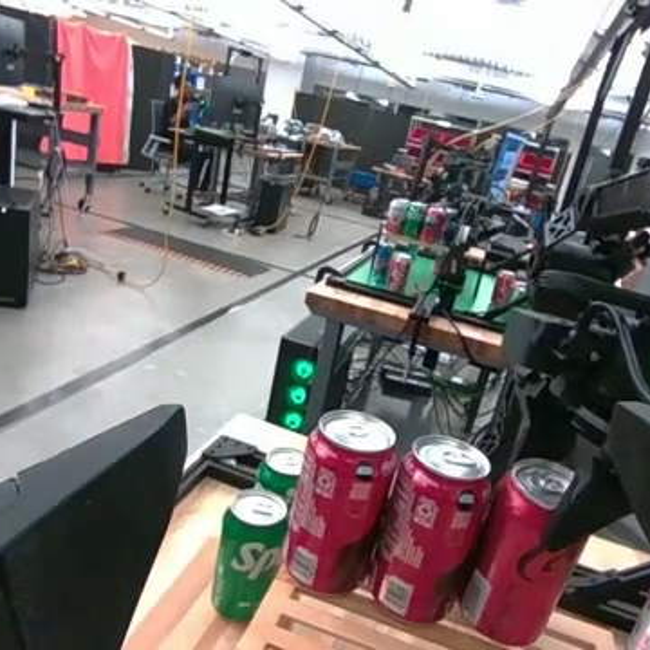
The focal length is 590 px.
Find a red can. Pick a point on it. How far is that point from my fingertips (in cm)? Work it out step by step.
Where the fingertips would meet: at (404, 432), depth ≈ 11.0 cm
Red can: at (441, 499), depth ≈ 38.4 cm
Forward = object depth - fingertip depth = 38.4 - 11.0 = 27.4 cm
Right of the fingertips ≈ 5.0 cm
Down from the fingertips ≈ 9.2 cm
Distance = √(forward² + right² + down²) = √(27.4² + 5.0² + 9.2²) = 29.3 cm
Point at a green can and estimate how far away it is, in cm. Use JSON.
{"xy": [280, 470], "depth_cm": 63.7}
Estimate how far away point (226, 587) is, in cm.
57.9
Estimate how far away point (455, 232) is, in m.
2.112
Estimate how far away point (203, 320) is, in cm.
366.4
